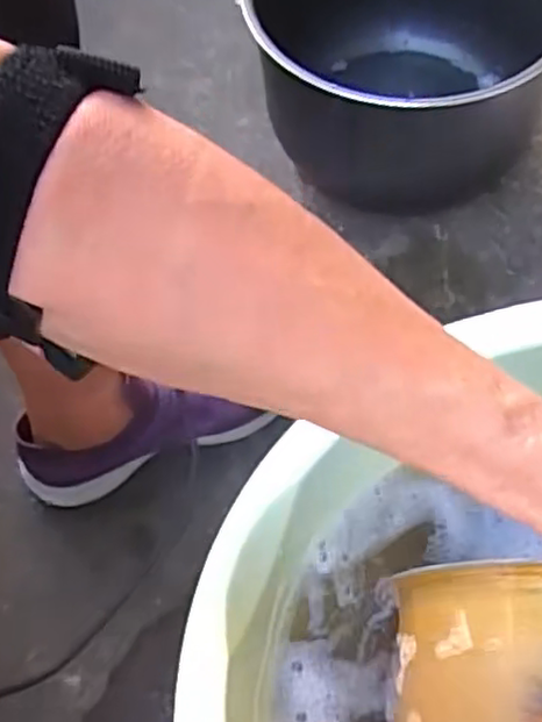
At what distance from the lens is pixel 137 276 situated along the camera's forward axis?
19.9cm

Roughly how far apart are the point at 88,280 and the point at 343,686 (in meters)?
0.27

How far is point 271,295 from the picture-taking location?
20.7 centimetres

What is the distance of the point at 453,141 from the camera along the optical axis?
58.5cm

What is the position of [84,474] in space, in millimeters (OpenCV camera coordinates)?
(-148, 92, 630)

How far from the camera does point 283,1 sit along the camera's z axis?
25.61 inches

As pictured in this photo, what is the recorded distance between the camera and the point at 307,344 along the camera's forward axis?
0.686 feet

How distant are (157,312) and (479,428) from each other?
97mm

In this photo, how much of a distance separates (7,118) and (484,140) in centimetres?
46.9

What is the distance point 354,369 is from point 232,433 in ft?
1.52

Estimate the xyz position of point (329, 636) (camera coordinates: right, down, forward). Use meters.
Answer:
(0.031, 0.140, 0.388)

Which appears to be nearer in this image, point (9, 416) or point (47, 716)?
point (47, 716)

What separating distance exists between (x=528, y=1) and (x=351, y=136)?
0.19 metres

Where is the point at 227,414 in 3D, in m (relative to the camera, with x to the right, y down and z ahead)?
(-0.034, 0.044, 0.631)

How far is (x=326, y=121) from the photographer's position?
1.889 ft

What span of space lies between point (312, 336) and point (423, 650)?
0.17 meters

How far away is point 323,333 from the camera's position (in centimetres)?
20.9

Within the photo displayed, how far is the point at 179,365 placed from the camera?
21.6 centimetres

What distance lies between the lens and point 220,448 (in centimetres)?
67.7
